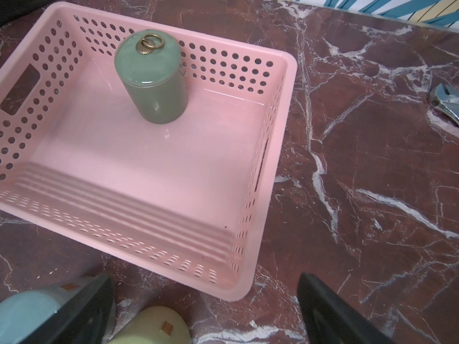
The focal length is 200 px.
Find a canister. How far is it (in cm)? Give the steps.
Pixel: (153, 82)
Endpoints: (122, 81), (181, 72)
Apparent span = sqrt((181 - 122)^2 + (81 - 72)^2) = 60 px
Actual span ≈ 6.9 cm
Depth = focal length * actual span / apparent span = 200 * 6.9 / 60 = 23.0 cm
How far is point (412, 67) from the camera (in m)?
0.325
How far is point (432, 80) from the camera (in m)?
0.316
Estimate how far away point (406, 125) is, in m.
0.293
